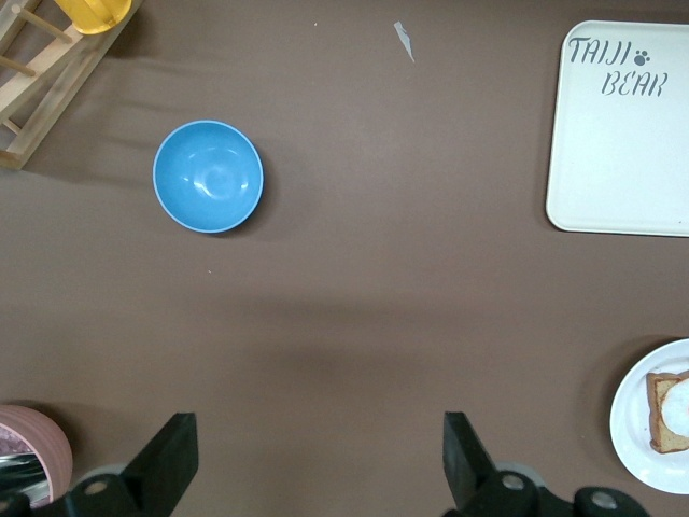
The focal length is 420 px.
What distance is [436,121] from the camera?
0.545 meters

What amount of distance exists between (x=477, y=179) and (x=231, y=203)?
325 millimetres

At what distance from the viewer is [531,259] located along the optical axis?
56.5 cm

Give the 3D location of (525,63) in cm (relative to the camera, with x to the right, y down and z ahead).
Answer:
(23.0, -26.0, 53.6)

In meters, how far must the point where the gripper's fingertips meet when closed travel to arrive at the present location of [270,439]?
0.483

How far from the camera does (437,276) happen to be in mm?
568

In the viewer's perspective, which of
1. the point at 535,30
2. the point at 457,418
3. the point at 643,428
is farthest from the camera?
the point at 643,428

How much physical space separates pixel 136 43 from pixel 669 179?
722mm

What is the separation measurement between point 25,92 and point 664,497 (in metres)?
0.994

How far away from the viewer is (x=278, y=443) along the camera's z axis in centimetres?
59.7

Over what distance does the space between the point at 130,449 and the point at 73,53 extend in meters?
0.532

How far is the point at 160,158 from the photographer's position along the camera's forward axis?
50.5 cm

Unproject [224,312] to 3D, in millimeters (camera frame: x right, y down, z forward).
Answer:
(-171, 68, 575)

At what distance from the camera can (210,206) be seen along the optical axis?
544 millimetres

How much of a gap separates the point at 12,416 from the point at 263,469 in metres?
0.332

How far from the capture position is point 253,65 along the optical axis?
53.7 cm

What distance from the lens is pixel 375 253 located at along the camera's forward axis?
1.853ft

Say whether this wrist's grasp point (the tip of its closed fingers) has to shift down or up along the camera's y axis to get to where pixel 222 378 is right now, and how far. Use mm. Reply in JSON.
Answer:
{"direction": "down", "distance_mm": 100}

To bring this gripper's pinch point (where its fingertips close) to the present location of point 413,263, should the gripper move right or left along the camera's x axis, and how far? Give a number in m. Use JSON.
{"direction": "right", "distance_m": 0.099}

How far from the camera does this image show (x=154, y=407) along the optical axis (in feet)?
1.943

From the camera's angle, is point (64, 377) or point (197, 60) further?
point (64, 377)

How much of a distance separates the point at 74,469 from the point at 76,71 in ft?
1.810

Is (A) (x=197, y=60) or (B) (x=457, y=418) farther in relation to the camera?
(A) (x=197, y=60)

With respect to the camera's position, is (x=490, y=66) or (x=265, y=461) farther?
(x=265, y=461)

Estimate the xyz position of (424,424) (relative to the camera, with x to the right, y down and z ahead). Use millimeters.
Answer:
(109, 230, 592)

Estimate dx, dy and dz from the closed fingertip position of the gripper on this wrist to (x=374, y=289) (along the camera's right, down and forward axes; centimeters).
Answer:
(4.6, -2.7, 40.6)

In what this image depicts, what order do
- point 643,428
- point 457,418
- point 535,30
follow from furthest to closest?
point 643,428
point 535,30
point 457,418
